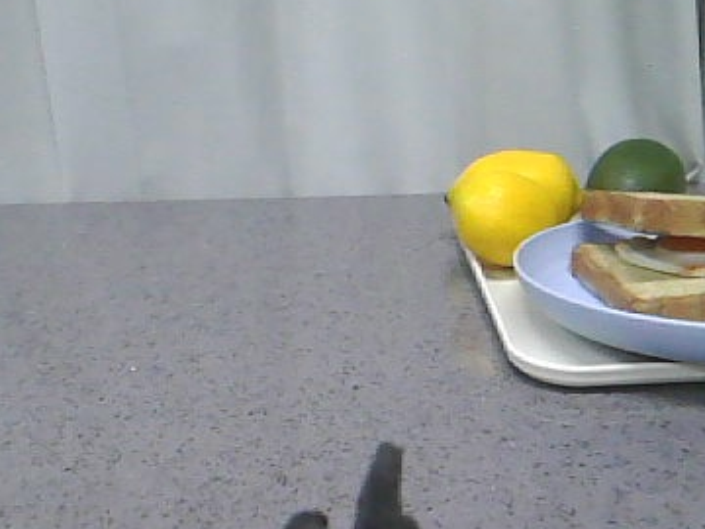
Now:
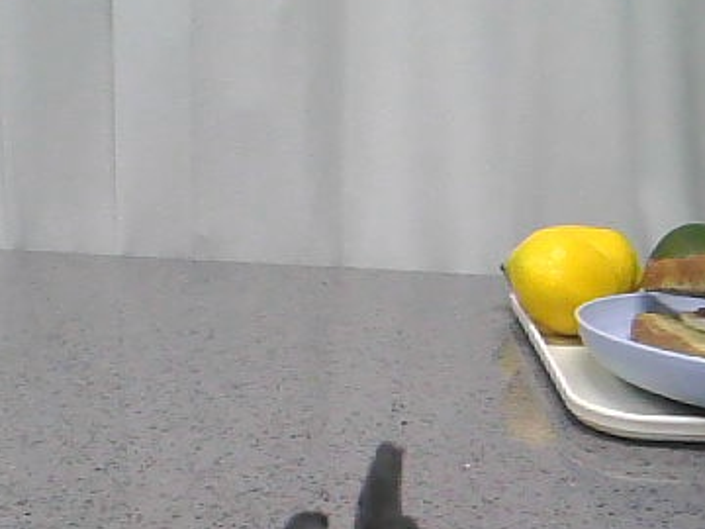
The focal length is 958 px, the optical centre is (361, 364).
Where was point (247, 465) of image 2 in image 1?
[208, 450]
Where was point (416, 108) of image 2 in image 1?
[351, 33]
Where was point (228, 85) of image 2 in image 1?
[157, 23]
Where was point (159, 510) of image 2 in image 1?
[128, 509]
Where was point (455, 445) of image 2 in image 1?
[403, 408]
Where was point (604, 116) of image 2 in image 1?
[540, 27]
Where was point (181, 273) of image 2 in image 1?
[131, 220]
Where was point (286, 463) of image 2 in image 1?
[245, 444]
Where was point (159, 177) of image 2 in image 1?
[99, 123]
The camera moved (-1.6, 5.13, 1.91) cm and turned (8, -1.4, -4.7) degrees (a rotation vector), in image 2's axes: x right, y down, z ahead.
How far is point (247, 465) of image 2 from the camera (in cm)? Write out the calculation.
Match in image 1: (208, 450)
Lens distortion: small
With the camera's turn undone = (208, 450) rotated by (-8, 1.4, 4.7) degrees = (217, 574)
Parallax in y = 574 - 465 = 109 px
Pixels from centre = 574 - 364 = 210 px
Depth = (focal length * move down - pixels from centre * move ahead) / parallax = (958 * 5.13 - 210 * 1.91) / 109 = (4914.54 - 401.1) / 109 = 4513.44 / 109 = 41.4 cm
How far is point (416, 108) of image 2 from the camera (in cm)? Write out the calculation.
Match in image 1: (351, 33)
Lens distortion: small
With the camera's turn undone = (351, 33) rotated by (-8, 1.4, 4.7) degrees = (395, 178)
Parallax in y = 178 - 108 = 70 px
Pixels from centre = 178 - 364 = -186 px
Depth = (focal length * move down - pixels from centre * move ahead) / parallax = (958 * 5.13 - (-186) * 1.91) / 70 = (4914.54 - (-355.26)) / 70 = 5269.8 / 70 = 75.3 cm
